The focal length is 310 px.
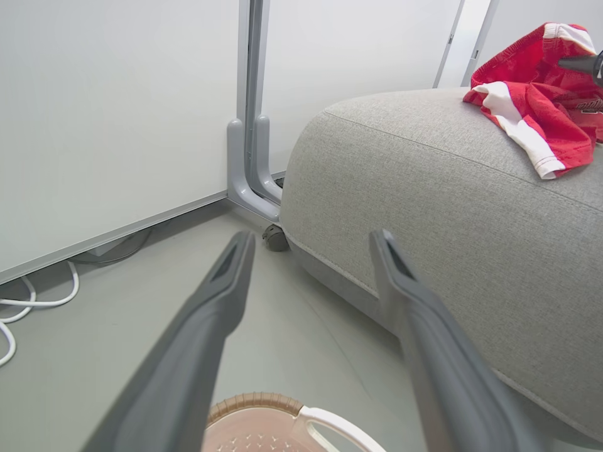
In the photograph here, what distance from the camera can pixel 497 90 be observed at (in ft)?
1.222

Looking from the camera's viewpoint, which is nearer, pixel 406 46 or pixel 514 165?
pixel 514 165

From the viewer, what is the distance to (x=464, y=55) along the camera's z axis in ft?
3.940

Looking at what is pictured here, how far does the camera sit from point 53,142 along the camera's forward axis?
1.424ft

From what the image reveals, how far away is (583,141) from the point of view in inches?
11.13

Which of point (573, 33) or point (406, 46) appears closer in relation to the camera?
point (573, 33)

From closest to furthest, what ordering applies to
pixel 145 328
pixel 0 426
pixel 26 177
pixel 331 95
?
1. pixel 0 426
2. pixel 26 177
3. pixel 145 328
4. pixel 331 95

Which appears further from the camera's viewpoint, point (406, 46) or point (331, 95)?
point (406, 46)

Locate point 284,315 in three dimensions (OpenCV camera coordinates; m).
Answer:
(-0.029, 0.158, 0.551)

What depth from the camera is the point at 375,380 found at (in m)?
0.466

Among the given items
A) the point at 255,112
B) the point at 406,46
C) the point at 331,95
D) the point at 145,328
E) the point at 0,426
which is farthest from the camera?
the point at 406,46

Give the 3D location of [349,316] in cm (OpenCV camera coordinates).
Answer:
(8.9, 16.5, 56.4)

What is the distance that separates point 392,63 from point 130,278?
1.003m

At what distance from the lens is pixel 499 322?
0.327 meters

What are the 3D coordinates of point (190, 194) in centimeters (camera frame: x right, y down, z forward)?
(-23.5, -6.8, 66.4)

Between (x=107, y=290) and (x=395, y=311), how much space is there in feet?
1.994

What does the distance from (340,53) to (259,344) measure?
736 mm

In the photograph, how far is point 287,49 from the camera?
670 millimetres

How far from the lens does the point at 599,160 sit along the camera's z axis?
0.301m

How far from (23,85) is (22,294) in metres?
0.342

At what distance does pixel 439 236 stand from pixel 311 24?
59.6 cm

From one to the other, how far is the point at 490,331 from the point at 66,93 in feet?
2.033

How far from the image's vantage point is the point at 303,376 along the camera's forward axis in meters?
0.463
